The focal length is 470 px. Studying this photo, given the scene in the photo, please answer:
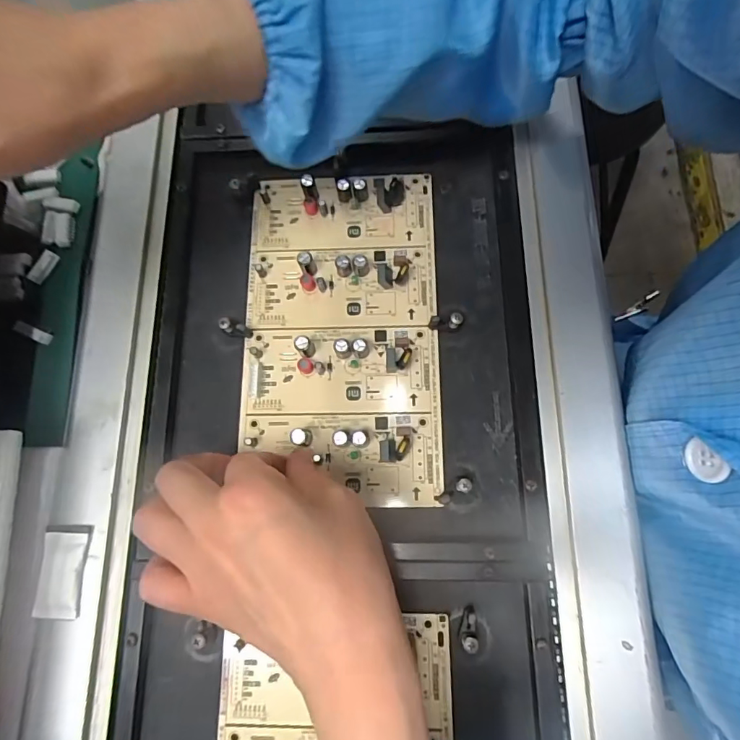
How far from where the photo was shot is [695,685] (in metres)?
0.204

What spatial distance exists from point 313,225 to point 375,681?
0.269 meters

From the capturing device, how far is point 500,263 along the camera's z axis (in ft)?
1.028

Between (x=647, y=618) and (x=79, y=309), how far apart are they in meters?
0.390

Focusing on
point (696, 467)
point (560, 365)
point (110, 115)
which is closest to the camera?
point (110, 115)

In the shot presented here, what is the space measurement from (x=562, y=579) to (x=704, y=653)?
70 millimetres

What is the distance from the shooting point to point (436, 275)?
12.34 inches

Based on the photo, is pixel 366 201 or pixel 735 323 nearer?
pixel 735 323

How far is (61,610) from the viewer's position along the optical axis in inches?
10.32

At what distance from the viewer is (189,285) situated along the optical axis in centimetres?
32.1

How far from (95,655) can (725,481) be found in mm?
333

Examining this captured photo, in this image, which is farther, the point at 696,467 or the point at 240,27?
the point at 696,467

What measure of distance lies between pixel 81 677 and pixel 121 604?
0.039 meters

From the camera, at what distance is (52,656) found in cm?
25.8

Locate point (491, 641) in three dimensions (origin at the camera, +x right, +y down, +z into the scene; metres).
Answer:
(0.068, 0.151, 0.260)

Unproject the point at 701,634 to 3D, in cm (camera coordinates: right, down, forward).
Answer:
(14.7, 11.8, 20.7)

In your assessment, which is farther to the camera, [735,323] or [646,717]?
[646,717]

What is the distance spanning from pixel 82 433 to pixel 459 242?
0.274 m

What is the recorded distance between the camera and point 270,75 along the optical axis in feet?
0.685

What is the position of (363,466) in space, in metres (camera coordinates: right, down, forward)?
(-0.004, 0.059, 0.285)

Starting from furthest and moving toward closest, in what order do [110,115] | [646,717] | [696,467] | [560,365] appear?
[560,365] > [646,717] > [696,467] > [110,115]

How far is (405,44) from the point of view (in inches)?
8.09

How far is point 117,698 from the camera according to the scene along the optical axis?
0.854ft
